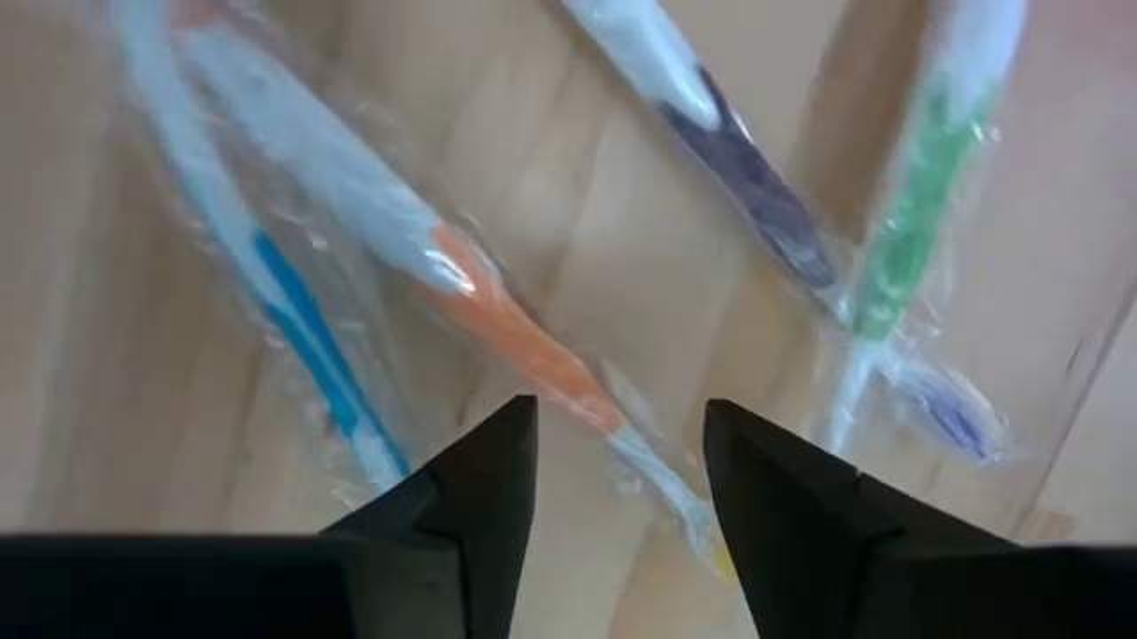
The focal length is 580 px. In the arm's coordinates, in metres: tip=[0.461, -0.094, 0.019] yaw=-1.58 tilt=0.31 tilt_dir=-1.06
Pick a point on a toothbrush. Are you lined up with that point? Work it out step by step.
Toothbrush: pixel (274, 283)
Going straight down, the gripper lands at: (587, 383)
Error right in the image ≈ -0.063 m
Error up in the image ≈ 0.024 m
Image right, in the arm's axes = (cos(yaw), sin(yaw)) = (cos(-1.58), sin(-1.58)) = (-0.009, -1.000)
Image up, in the arm's axes = (-sin(yaw), cos(yaw)) = (1.000, -0.009)
Move = error right * image right + error up * image up = -0.063 * (-0.009, -1.000) + 0.024 * (1.000, -0.009) = (0.025, 0.063) m
Goal = tip + move = (0.461, -0.094) + (0.025, 0.063) = (0.486, -0.031) m
Distance to move = sqrt(0.025^2 + 0.063^2) = 0.068 m
Lined up (within 0.02 m)? 0.068 >= 0.02, so no
